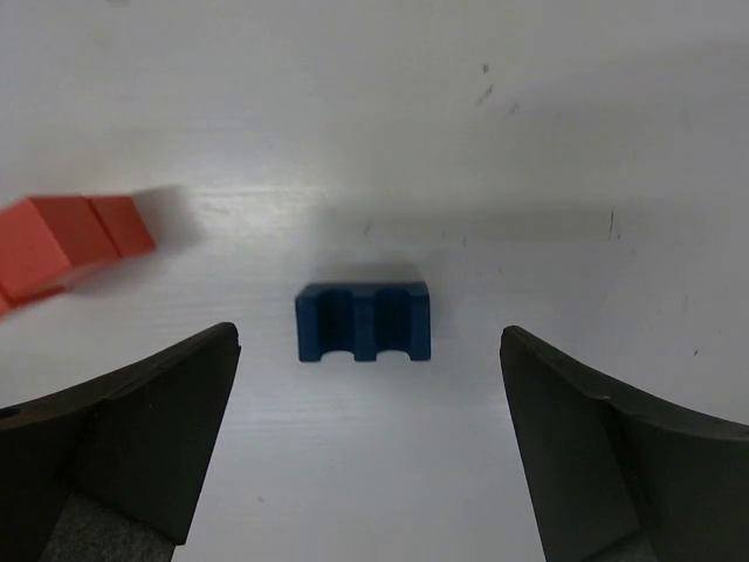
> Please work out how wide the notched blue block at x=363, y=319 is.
Roughly 35 mm.
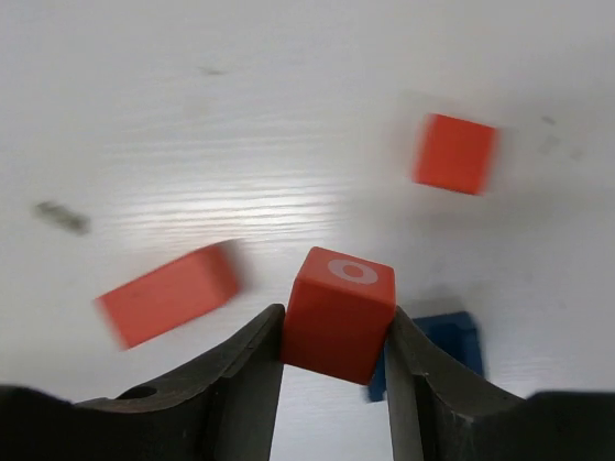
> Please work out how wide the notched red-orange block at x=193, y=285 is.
Roughly 28 mm.
